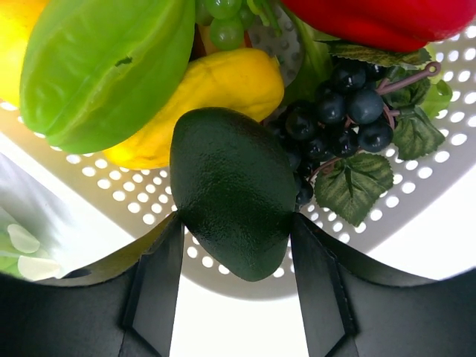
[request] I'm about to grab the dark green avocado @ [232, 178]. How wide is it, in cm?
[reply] roughly 5.6cm
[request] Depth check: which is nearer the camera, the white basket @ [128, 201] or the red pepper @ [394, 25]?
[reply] the red pepper
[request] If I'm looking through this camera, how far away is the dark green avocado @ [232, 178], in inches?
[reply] roughly 4.8in
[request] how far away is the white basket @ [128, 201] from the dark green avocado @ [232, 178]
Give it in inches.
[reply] roughly 3.6in
